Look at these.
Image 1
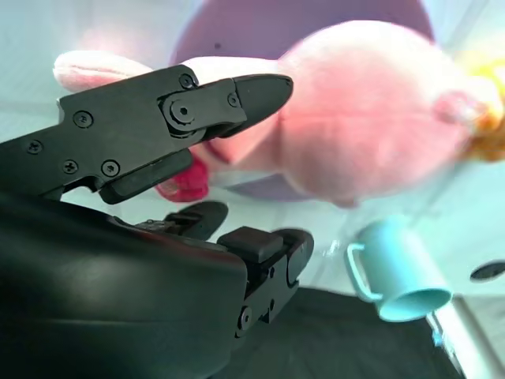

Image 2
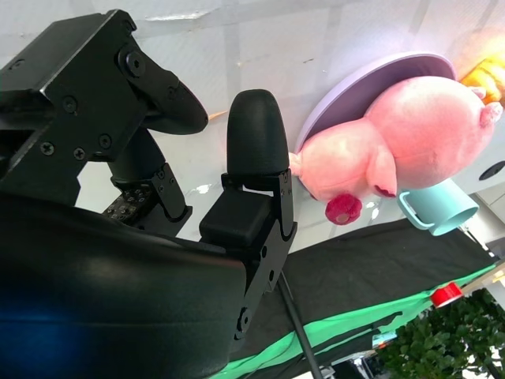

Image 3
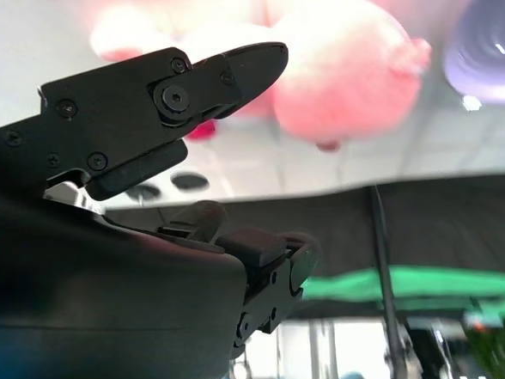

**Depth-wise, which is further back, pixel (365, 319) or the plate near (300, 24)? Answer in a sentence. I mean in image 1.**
The more distant is pixel (365, 319).

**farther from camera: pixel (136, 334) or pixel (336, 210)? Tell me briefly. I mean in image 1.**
Probably pixel (336, 210).

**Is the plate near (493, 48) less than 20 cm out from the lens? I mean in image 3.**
no

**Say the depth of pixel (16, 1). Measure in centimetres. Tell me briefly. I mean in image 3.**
About 25.3 cm.

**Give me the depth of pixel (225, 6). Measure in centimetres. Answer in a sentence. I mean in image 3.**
The depth is 26.0 cm.

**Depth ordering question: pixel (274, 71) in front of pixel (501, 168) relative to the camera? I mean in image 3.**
yes

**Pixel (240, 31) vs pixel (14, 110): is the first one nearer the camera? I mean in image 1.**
yes

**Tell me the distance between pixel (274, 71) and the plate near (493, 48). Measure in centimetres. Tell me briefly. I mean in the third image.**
About 28.6 cm, straight-line.

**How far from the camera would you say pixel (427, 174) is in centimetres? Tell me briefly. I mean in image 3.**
51.8 cm, roughly.

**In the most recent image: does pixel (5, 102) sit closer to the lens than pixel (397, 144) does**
yes

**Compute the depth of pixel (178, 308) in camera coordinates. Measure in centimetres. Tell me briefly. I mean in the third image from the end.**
About 6.9 cm.

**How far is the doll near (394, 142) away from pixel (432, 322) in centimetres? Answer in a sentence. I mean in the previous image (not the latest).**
My estimate is 494.9 cm.

